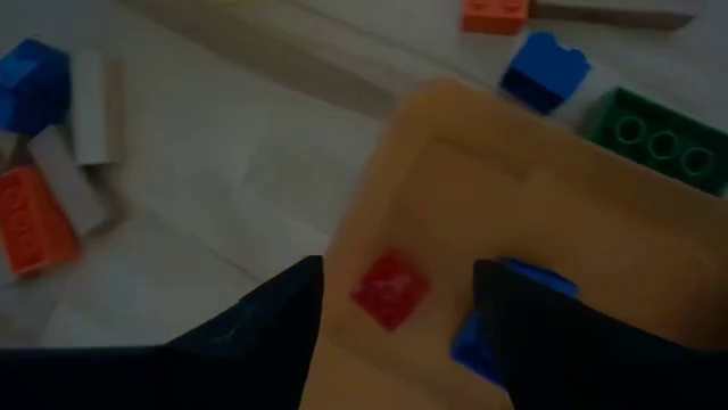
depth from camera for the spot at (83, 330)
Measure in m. Depth: 0.259 m.
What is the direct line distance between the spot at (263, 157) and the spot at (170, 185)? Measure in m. Roughly 0.069 m in a straight line.
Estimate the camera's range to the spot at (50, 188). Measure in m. It's roughly 0.248 m from the lens.
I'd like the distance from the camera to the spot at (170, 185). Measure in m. Approximately 0.245 m.
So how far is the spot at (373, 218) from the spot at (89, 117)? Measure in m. 0.196 m
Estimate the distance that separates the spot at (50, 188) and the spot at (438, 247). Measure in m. Approximately 0.260 m.
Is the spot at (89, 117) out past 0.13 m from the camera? yes
